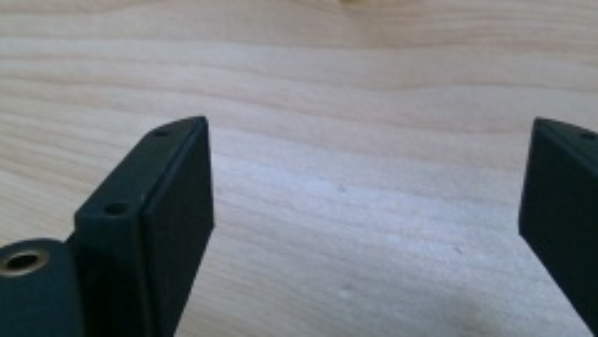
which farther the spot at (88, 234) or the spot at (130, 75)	the spot at (130, 75)
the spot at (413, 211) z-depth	5.5 in
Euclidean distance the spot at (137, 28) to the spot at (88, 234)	5.0 in
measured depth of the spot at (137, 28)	7.2 in
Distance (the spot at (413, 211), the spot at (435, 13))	2.8 in
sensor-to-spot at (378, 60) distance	6.5 in
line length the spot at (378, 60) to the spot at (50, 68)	4.2 in
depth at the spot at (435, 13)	6.7 in
